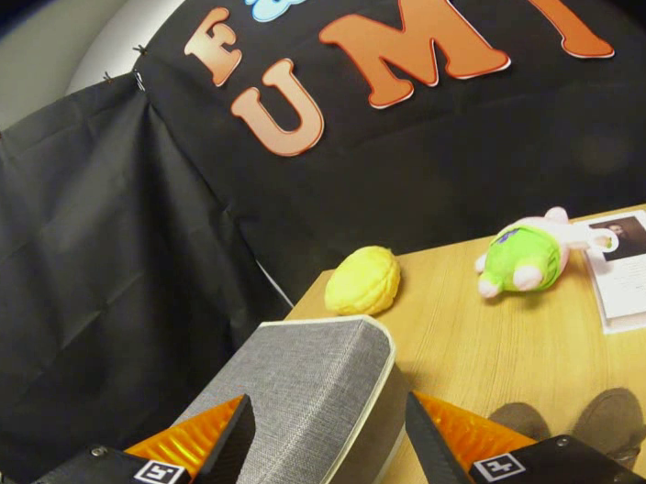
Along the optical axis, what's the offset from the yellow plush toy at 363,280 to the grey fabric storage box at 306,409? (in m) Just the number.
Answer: -0.353
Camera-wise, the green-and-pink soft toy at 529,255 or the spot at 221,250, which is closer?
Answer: green-and-pink soft toy at 529,255
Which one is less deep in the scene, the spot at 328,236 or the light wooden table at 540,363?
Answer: light wooden table at 540,363
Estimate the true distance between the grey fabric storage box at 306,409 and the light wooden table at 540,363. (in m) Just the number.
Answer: 0.292
